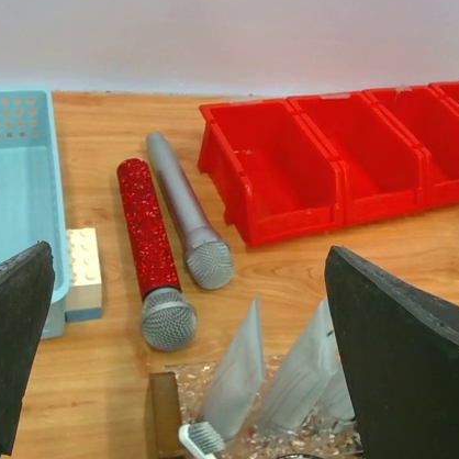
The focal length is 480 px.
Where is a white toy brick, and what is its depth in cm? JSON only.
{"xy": [84, 299], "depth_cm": 41.6}
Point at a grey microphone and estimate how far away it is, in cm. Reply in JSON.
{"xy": [210, 260], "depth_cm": 46.2}
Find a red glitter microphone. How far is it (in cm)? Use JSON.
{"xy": [167, 315], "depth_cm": 40.5}
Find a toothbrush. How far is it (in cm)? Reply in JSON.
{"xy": [206, 436], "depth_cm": 24.7}
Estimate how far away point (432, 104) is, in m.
0.678
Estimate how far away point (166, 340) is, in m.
0.407
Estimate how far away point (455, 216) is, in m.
0.616
